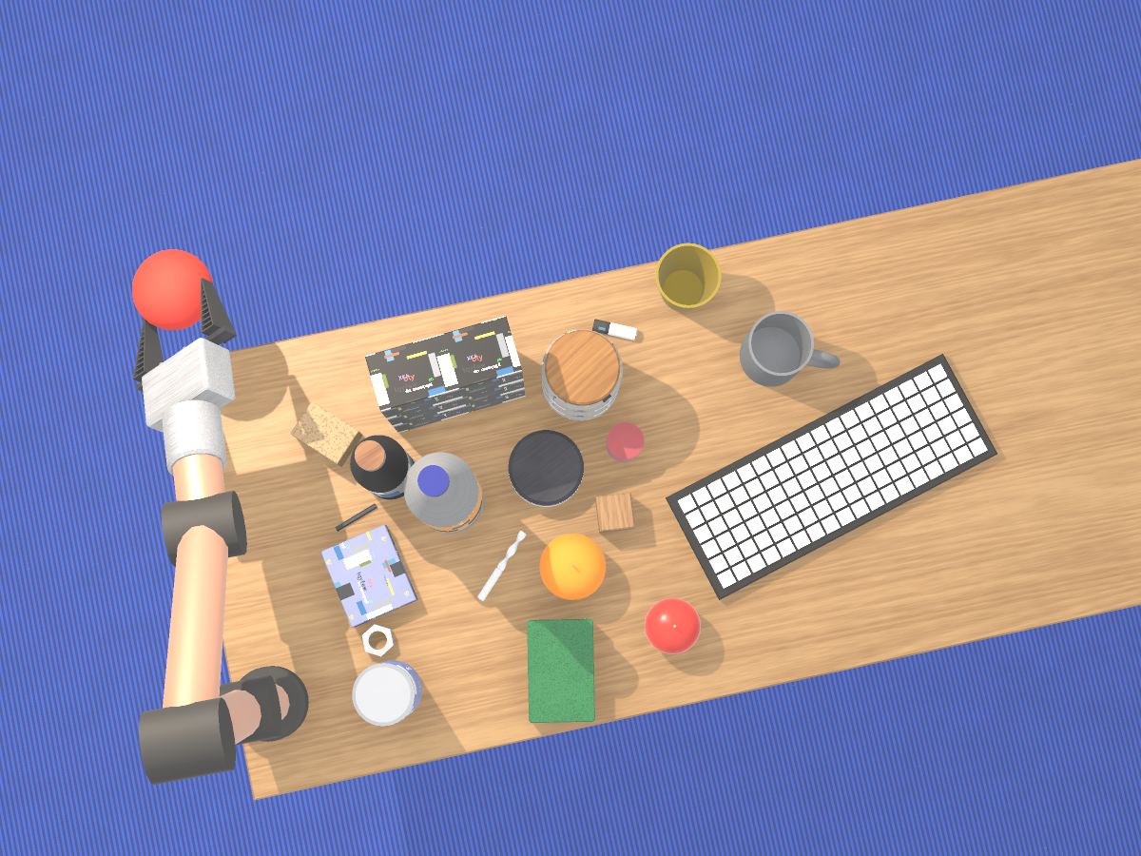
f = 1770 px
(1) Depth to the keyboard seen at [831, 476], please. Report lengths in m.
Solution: around 2.00 meters
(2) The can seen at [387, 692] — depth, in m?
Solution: around 1.86 meters
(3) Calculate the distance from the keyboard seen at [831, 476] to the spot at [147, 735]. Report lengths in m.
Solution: around 0.86 meters
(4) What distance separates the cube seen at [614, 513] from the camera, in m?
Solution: around 1.97 meters
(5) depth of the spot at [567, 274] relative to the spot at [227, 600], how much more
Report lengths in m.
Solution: around 0.98 meters
